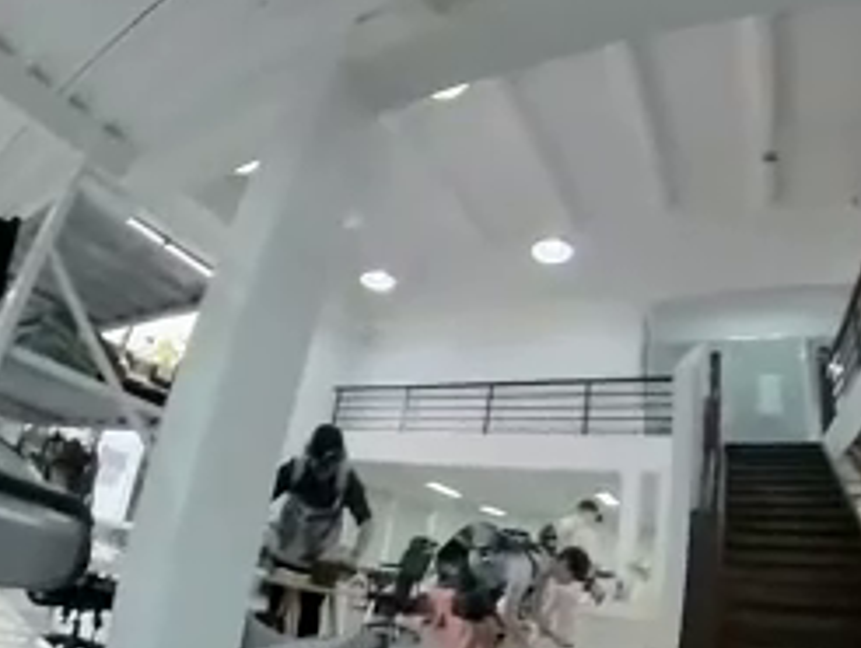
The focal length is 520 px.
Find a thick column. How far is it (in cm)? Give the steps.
Pixel: (239, 415)
Opposite edges: (174, 389), (289, 420)
Apparent size = √((289 − 174)² + (420 − 389)²) = 119 px
Physical size ≈ 30.1 cm
Depth = focal length × physical size / apparent size = 520 × 30.1 / 119 = 131.5 cm
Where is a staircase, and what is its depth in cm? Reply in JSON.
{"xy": [806, 548], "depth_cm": 341.3}
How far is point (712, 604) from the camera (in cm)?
222.8
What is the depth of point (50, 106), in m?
1.984
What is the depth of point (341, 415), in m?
8.085
